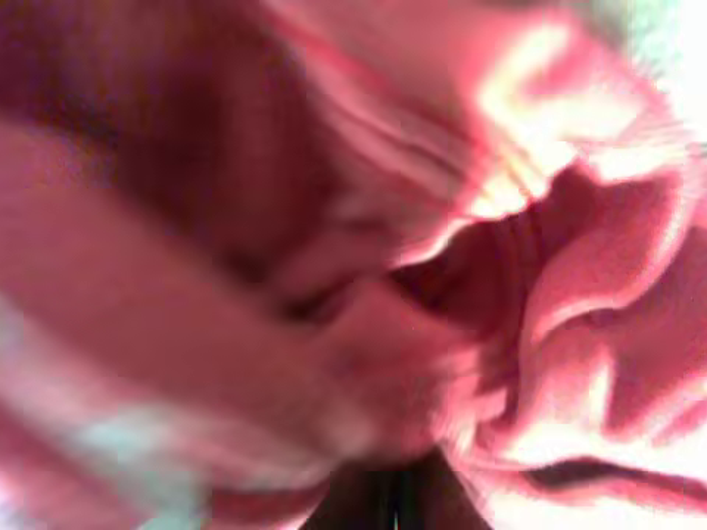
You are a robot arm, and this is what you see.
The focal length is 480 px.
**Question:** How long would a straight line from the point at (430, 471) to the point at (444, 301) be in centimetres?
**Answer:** 2.4 cm

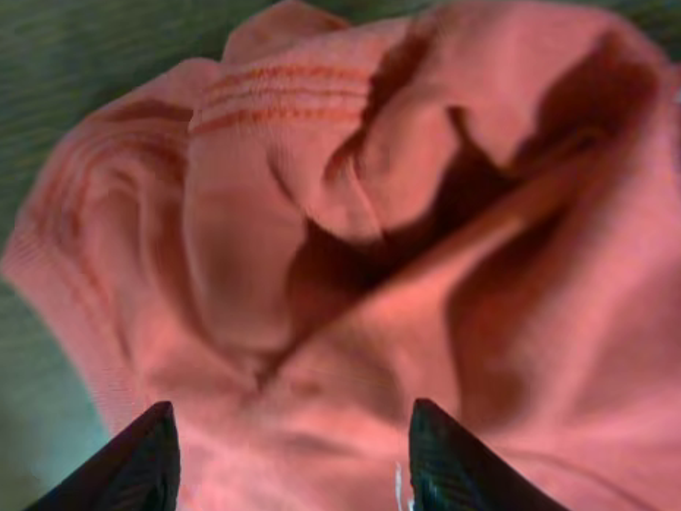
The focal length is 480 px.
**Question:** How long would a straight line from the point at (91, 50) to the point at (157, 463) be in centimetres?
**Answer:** 10.9 cm

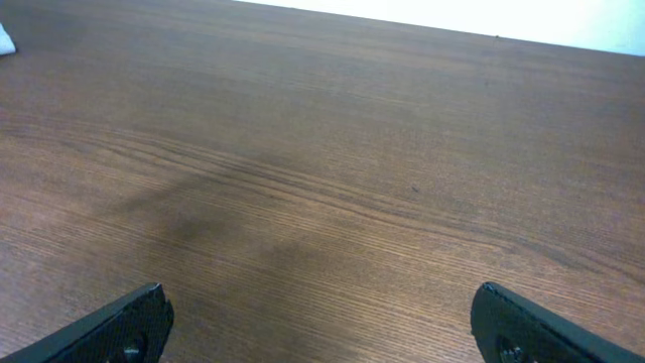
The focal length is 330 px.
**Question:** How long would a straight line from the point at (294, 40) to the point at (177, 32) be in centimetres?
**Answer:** 18.5 cm

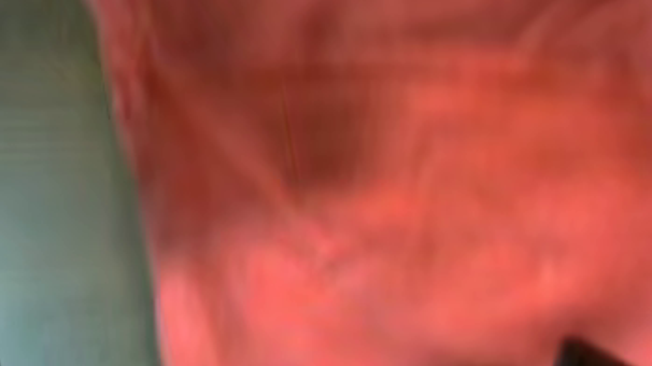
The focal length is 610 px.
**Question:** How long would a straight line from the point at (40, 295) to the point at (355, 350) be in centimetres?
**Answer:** 7.1 cm

